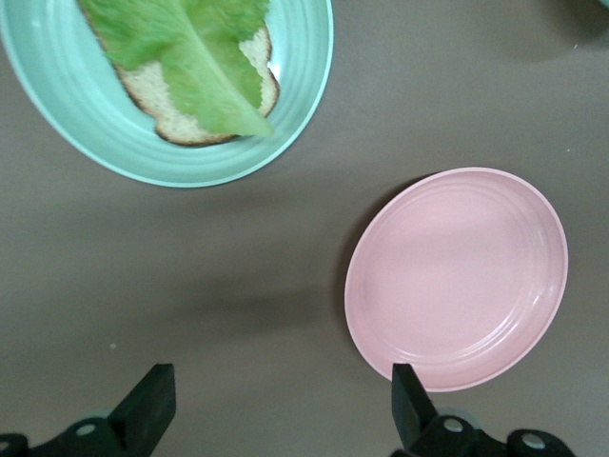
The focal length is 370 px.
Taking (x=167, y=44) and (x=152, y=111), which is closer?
(x=167, y=44)

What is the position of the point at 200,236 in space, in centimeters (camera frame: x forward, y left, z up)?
(28.7, 8.3, -0.3)

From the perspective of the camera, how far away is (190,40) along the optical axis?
0.713 feet

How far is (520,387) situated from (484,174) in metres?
0.230

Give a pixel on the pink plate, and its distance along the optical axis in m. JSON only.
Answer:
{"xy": [457, 279], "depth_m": 0.325}

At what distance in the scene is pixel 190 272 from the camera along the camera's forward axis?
0.292 metres

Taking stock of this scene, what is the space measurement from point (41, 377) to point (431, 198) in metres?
0.345

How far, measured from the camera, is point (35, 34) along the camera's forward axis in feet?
0.749

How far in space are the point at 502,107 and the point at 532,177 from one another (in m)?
0.068

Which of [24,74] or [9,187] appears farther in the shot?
[9,187]

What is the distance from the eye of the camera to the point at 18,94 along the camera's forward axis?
247mm

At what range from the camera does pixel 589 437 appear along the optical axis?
0.394 m

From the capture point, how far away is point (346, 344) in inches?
12.90

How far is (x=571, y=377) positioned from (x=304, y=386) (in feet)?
0.904

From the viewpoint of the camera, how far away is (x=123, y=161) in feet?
0.817

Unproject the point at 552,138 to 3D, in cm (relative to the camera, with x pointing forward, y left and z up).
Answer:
(31.1, -20.8, 8.0)

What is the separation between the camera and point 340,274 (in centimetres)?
31.2

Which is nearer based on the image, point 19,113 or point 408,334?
point 19,113
